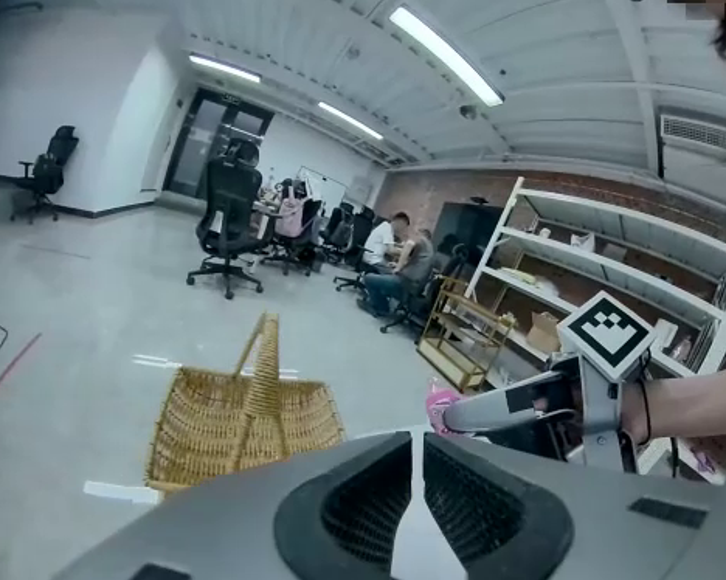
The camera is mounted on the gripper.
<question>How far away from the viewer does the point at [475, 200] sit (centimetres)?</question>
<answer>approximately 255 cm</answer>
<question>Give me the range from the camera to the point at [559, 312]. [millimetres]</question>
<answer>approximately 1726 mm</answer>
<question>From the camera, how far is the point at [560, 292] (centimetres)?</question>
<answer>approximately 177 cm</answer>
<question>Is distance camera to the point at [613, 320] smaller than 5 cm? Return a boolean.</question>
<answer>false</answer>
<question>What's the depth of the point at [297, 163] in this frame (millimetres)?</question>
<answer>approximately 4919 mm</answer>
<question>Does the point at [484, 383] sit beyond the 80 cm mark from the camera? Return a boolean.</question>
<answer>true</answer>
